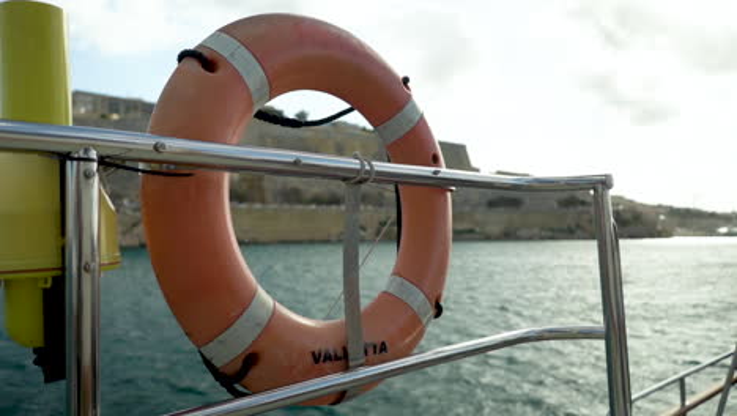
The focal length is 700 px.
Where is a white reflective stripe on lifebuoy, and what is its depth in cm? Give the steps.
Position in the image: (241, 331)
Edge pixels: (211, 361), (271, 298)
Size in pixels = √((271 - 211)² + (361 - 298)²) = 87 px
True size ≈ 15.2 cm
Distance from the camera = focal length × true size / size in pixels = 700 × 15.2 / 87 = 122.3 cm
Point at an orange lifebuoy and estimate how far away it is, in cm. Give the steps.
Position in the image: (208, 222)
Edge pixels: (271, 14), (312, 402)
Size in pixels = √((312 - 271)² + (402 - 14)²) = 390 px
True size ≈ 72.5 cm
Distance from the camera = focal length × true size / size in pixels = 700 × 72.5 / 390 = 130.1 cm
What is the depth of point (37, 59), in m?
1.068
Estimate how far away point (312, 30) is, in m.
1.473
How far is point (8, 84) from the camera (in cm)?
104.9
